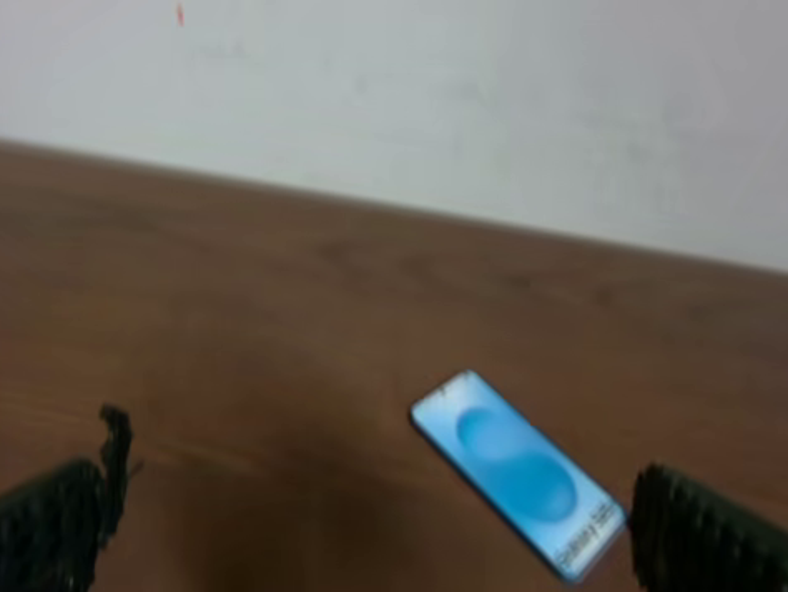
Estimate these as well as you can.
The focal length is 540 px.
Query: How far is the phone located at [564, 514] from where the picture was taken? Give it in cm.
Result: About 36.9 cm.
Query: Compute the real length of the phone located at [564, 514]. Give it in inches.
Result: My estimate is 6.2 in.
